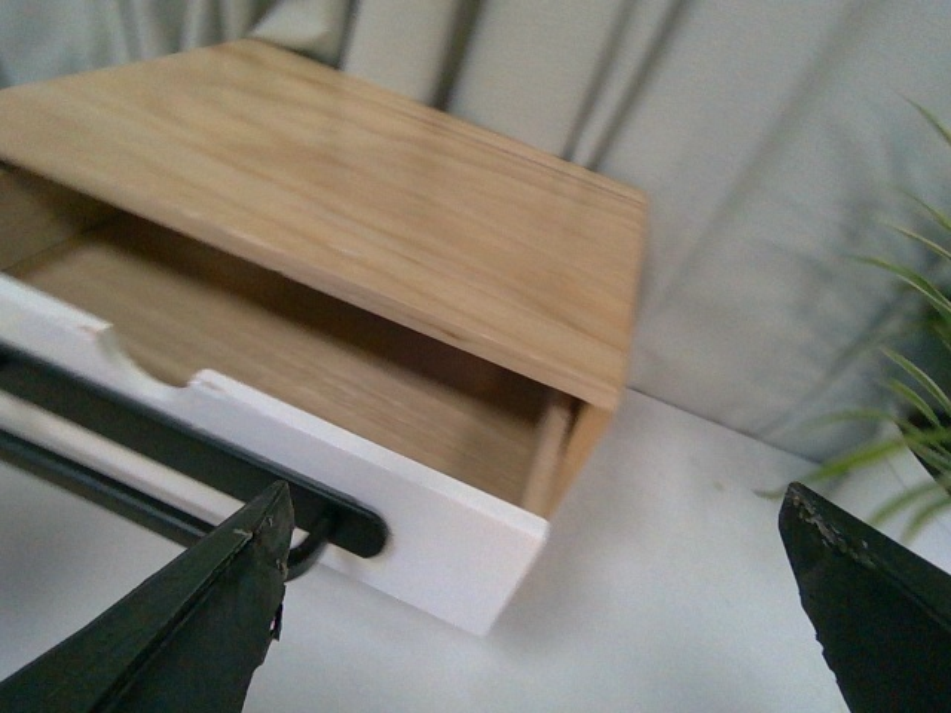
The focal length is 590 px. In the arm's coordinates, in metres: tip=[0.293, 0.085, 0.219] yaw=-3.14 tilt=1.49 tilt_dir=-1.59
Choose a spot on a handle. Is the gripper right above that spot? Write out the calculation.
Handle: pixel (179, 461)
Spot straight below the gripper: (429, 706)
Error right in the image ~ -0.101 m
Error up in the image ~ 0.102 m
Image right, in the arm's axes = (cos(yaw), sin(yaw)) = (cos(-3.14), sin(-3.14)) = (-1.000, -0.002)
Image up, in the arm's axes = (-sin(yaw), cos(yaw)) = (0.002, -1.000)
Move = error right * image right + error up * image up = -0.101 * (-1.000, -0.002) + 0.102 * (0.002, -1.000) = (0.101, -0.102) m
New position = tip + move = (0.293, 0.085) + (0.101, -0.102) = (0.394, -0.017) m
Distance to move = sqrt(0.101**2 + (-0.102)**2) = 0.144 m
Lined up (within 0.02 m)? 0.144 >= 0.02, so no
